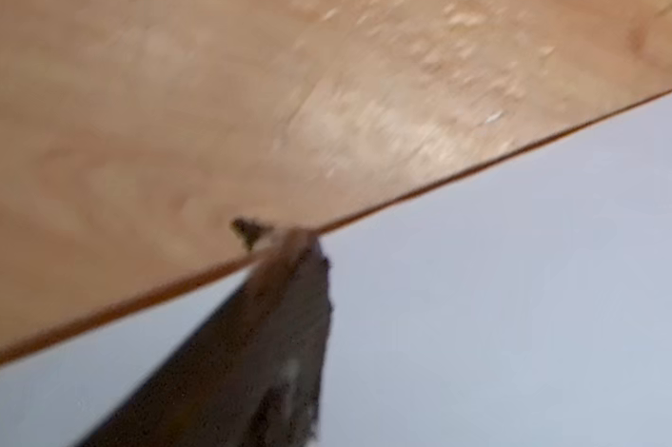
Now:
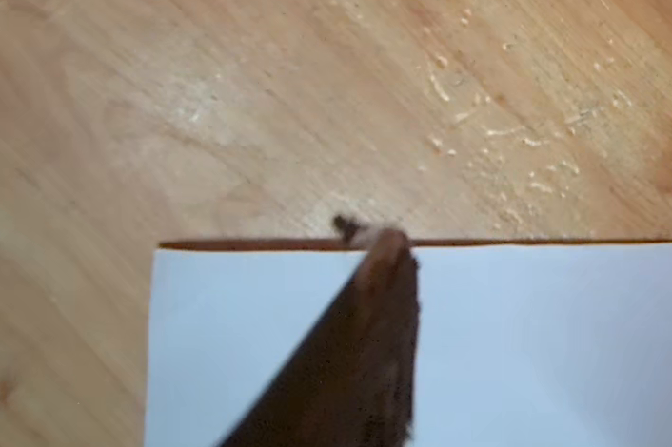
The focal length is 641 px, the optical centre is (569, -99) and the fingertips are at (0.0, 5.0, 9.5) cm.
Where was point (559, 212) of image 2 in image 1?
[498, 42]
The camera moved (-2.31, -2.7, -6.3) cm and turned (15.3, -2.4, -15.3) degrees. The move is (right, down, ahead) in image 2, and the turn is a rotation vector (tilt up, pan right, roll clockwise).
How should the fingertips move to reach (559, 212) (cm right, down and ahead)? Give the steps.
Same point in image 1: (498, 42)
Lens distortion: small
With the camera's turn undone = (498, 42) rotated by (-15.3, 2.4, 15.3) degrees = (457, 211)
Parallax in x = 457 − 559 = -102 px
Pixels from centre = 457 − 569 = -112 px
Depth = (focal length × move right − pixels from centre × move ahead) ÷ parallax = (641 × (-2.31) − (-112) × (-6.3)) ÷ (-102) = (-1480.71 − 705.6) ÷ (-102) = -2186.31 ÷ (-102) = 21.4 cm
Right of the camera ≈ -0.3 cm
Down from the camera ≈ 9.8 cm
Offset = (right, down, depth) − fingertips = (-0.3, 9.8, 21.4) − (0.0, 5.0, 9.5) = (-0.3, 4.8, 11.9) cm
Between the fingers? no
